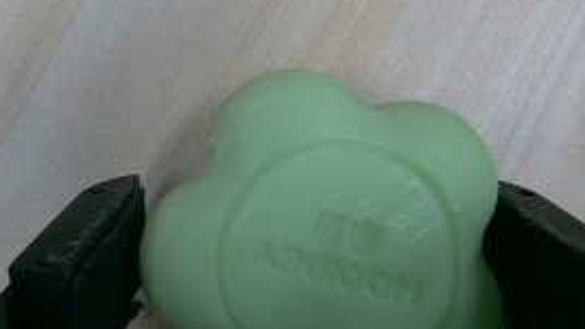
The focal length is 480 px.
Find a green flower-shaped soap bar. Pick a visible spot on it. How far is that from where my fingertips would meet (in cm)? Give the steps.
Where the fingertips would meet: pixel (302, 208), depth ~ 11.4 cm
Green flower-shaped soap bar: pixel (315, 269), depth ~ 7.2 cm
Forward = object depth - fingertip depth = 7.2 - 11.4 = -4.2 cm
Right of the fingertips ~ -0.1 cm
Down from the fingertips ~ 0.7 cm
Total distance = sqrt(forward**2 + right**2 + down**2) = sqrt((-4.2)**2 + (-0.1)**2 + 0.7**2) = 4.3 cm
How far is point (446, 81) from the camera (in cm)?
11.2
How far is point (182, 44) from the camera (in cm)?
11.1
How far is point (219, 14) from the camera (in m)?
0.111
